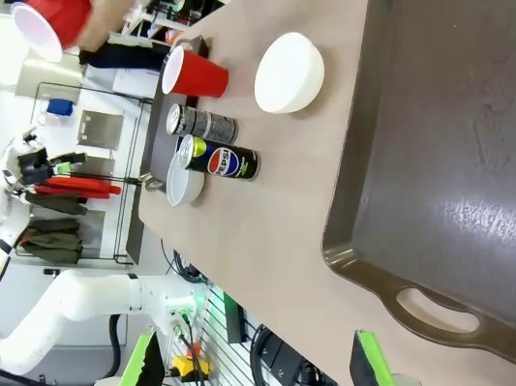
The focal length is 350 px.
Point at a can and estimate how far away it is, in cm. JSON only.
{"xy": [224, 160], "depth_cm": 49.3}
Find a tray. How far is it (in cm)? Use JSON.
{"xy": [443, 212], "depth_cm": 27.7}
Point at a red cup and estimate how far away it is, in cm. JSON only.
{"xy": [190, 74], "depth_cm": 59.0}
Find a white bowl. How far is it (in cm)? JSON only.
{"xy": [290, 70], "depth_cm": 39.8}
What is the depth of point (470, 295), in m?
0.25
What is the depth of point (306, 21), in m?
0.45
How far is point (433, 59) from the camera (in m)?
0.28
